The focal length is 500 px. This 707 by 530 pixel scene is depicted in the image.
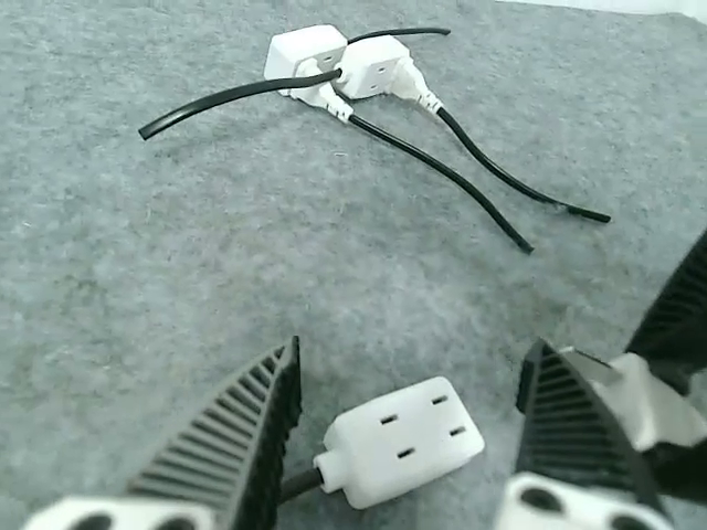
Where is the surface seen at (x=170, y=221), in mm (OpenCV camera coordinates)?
(-81, -20, 223)

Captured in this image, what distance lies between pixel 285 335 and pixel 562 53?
397mm

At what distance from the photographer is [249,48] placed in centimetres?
32.6

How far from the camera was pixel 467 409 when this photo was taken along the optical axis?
7.99 inches

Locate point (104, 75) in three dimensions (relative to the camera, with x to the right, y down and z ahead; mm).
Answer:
(-135, -104, 274)

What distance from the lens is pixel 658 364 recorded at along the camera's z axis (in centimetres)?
12.8

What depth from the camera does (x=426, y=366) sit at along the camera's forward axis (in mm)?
210

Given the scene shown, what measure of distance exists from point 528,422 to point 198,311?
0.14 meters

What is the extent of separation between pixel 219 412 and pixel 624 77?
0.49 m

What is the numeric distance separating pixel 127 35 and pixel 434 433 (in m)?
0.29

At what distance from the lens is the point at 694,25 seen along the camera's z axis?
61.1 cm

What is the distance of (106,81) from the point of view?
0.891 feet

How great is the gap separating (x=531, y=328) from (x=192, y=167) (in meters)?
0.18

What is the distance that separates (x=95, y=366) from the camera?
17.5 centimetres

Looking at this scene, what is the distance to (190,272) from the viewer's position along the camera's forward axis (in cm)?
20.9

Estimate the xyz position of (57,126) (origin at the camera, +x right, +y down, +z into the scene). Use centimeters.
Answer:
(-14.2, -6.8, 24.2)

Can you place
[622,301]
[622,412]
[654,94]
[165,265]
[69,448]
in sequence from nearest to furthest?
1. [622,412]
2. [69,448]
3. [165,265]
4. [622,301]
5. [654,94]

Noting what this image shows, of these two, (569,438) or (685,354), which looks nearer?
(569,438)

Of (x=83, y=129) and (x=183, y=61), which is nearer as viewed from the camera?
(x=83, y=129)

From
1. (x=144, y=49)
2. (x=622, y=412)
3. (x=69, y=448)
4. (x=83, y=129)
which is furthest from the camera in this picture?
(x=144, y=49)

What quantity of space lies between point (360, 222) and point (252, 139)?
3.03 inches

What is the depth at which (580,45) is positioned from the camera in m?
0.47

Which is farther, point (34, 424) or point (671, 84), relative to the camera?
point (671, 84)
